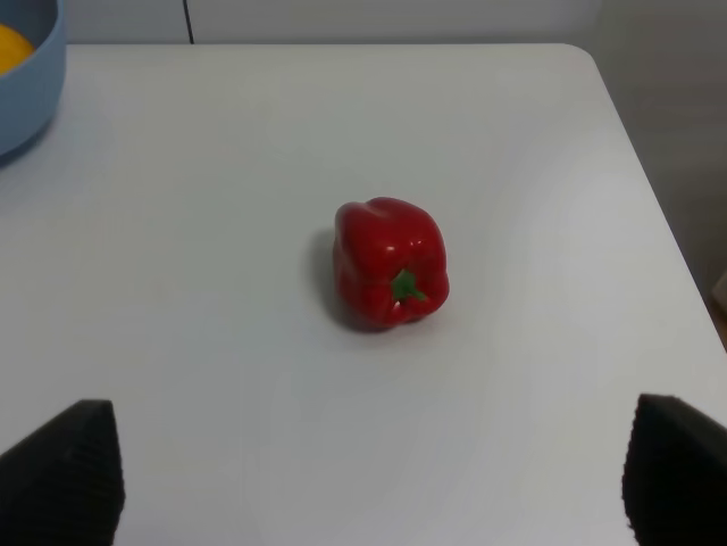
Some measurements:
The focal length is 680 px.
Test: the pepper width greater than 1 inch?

Yep

